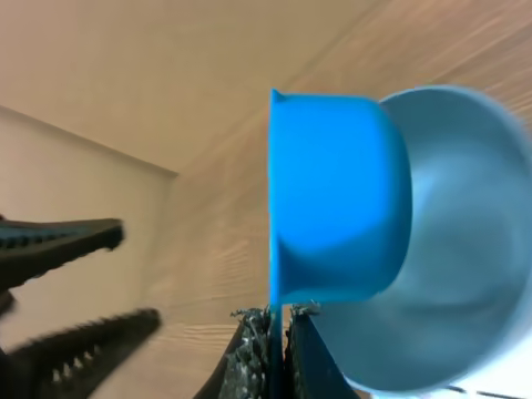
### how long is the small blue scoop
2.3 in

### Would the small blue scoop make it through a 2 in-wide passage?
Yes

